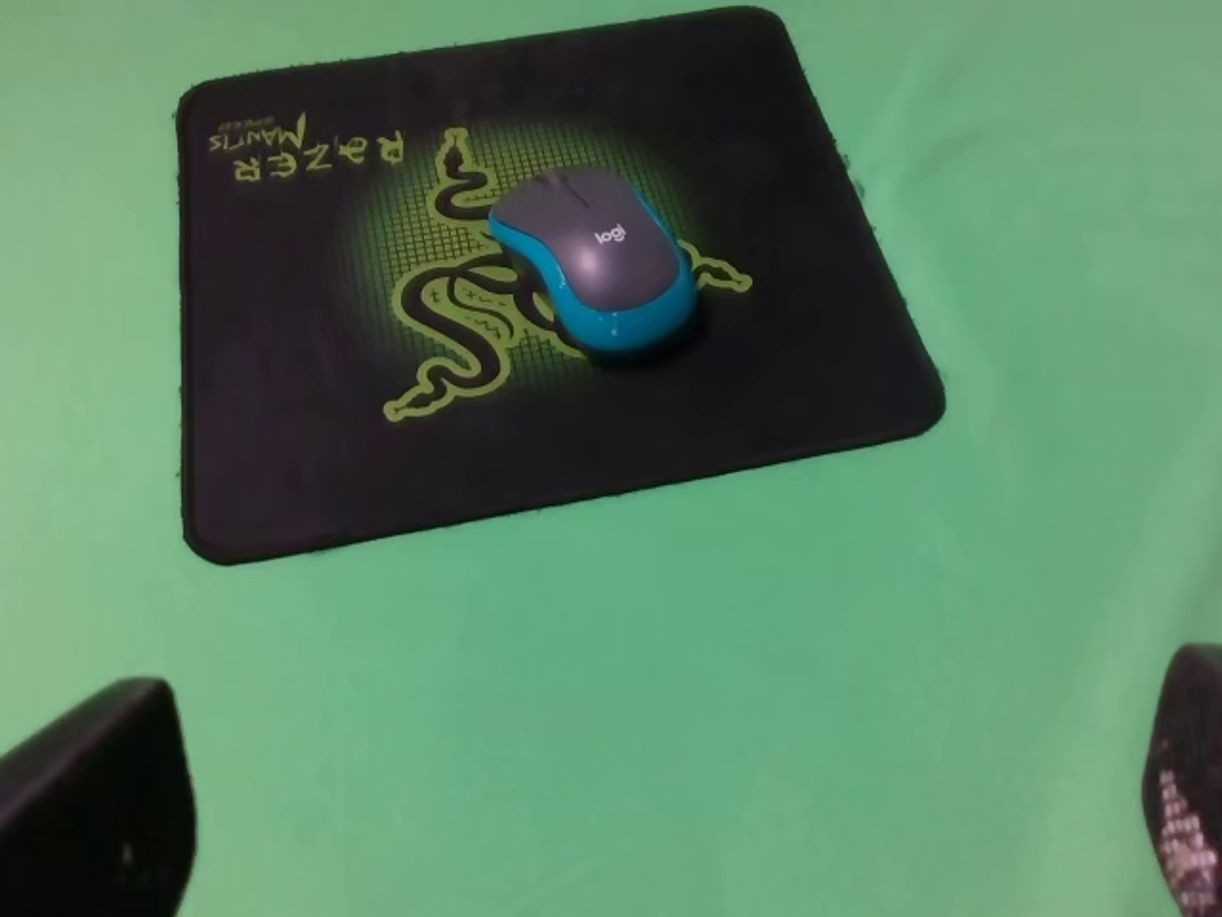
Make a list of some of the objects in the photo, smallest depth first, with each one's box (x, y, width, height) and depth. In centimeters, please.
1. blue and gray computer mouse: [489, 168, 208, 187], 41.6 cm
2. black mouse pad: [178, 10, 765, 554], 43.6 cm

